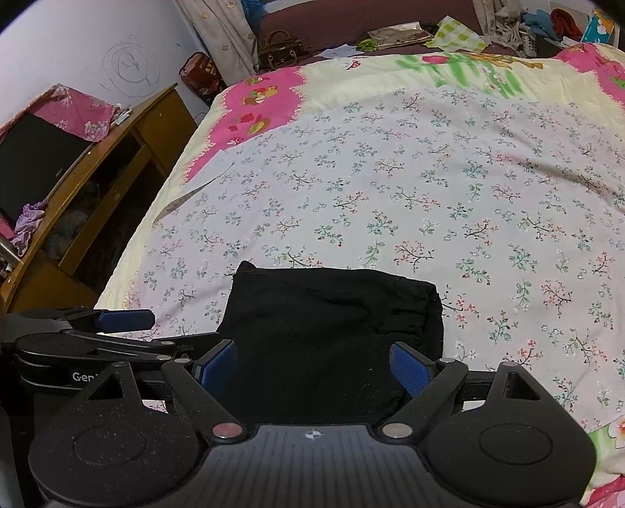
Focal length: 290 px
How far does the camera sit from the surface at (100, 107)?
approximately 883 millimetres
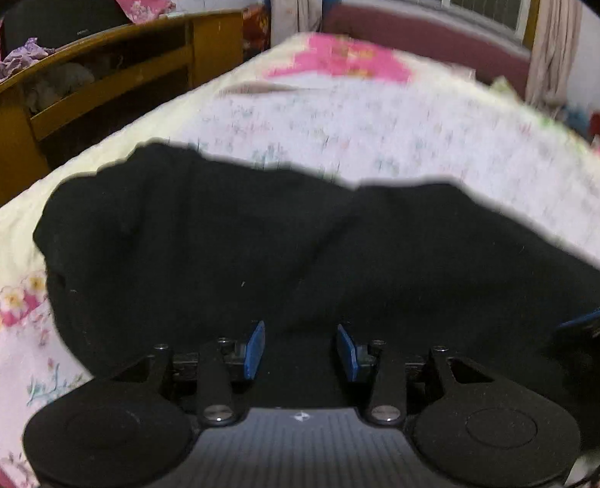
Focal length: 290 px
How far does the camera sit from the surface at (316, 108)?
approximately 362 millimetres
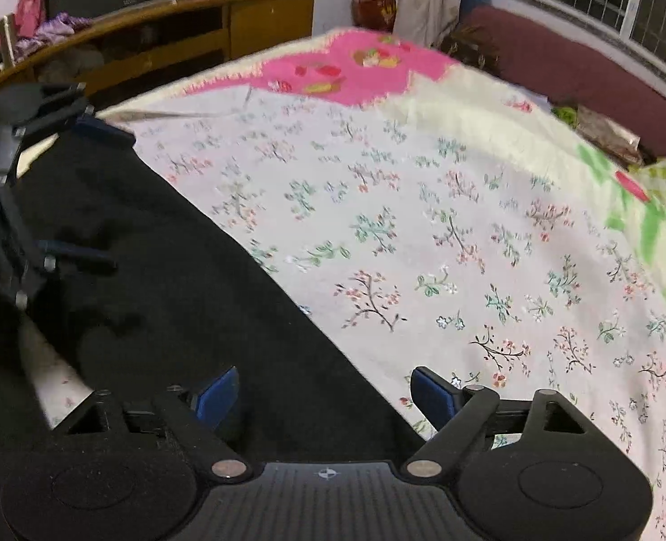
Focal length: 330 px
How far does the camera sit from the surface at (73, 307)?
approximately 200 millimetres
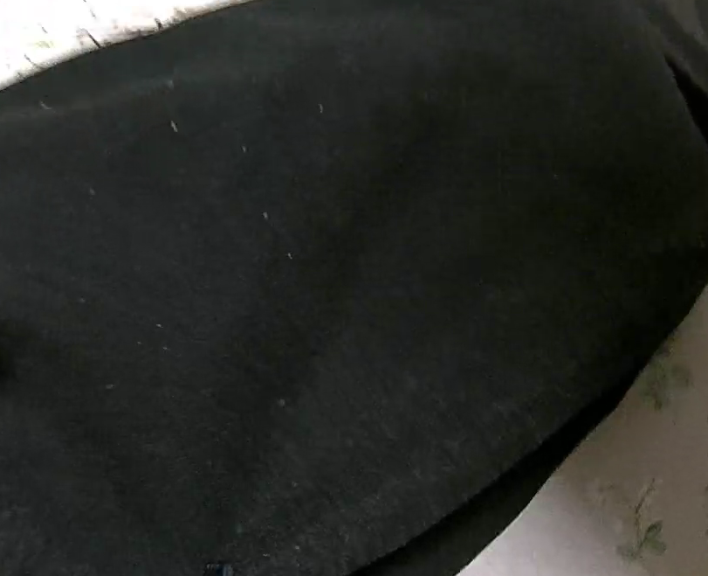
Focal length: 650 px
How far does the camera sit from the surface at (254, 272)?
approximately 169 millimetres
